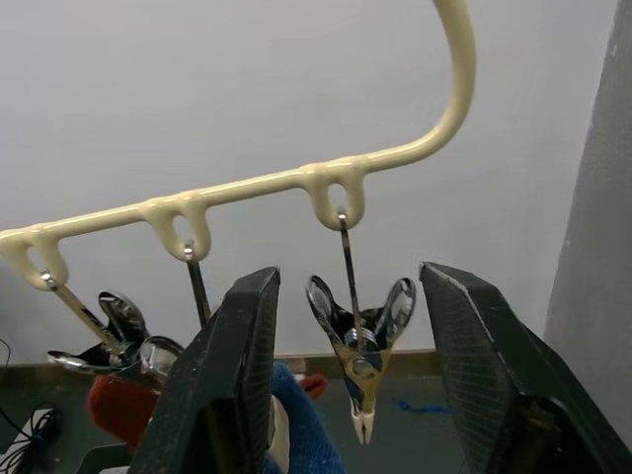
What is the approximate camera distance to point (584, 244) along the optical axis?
0.710 meters

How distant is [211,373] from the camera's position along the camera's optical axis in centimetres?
6.3

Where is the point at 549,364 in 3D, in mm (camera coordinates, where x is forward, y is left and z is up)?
(64, -39, -22)

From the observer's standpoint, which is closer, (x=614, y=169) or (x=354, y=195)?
(x=354, y=195)

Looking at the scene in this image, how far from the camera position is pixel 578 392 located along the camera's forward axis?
0.061m

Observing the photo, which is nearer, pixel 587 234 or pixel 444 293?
pixel 444 293

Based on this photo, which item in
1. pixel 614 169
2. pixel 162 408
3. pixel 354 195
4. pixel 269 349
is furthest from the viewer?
pixel 614 169

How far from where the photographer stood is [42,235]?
0.122 meters

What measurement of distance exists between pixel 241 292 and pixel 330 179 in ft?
0.169

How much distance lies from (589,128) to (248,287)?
31.35 inches

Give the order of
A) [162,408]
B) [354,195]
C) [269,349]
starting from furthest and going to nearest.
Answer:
[354,195] → [269,349] → [162,408]

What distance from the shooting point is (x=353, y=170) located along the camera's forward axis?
0.117m

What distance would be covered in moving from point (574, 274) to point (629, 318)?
0.471 ft

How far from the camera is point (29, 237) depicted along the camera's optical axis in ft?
0.396

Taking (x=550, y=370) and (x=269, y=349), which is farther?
(x=269, y=349)

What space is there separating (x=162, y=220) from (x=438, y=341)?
0.092m

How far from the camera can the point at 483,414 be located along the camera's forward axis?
69mm

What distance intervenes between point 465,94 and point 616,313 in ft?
2.414

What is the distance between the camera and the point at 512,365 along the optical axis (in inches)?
2.48

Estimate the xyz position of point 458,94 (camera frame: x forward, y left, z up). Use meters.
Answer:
(0.111, -0.041, 0.040)

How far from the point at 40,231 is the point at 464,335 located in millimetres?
128

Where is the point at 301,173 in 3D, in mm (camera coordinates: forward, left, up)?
(119, 5, 19)

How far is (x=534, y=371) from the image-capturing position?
0.062 metres
